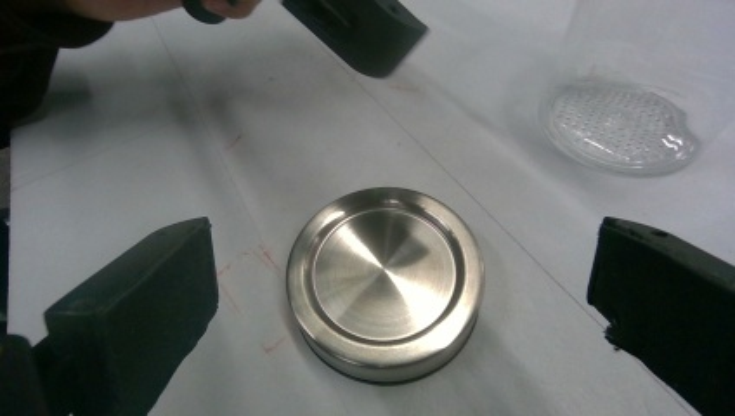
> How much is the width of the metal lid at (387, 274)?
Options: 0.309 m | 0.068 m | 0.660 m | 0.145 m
0.068 m
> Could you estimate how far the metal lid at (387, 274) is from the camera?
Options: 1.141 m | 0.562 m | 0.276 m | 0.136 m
0.136 m
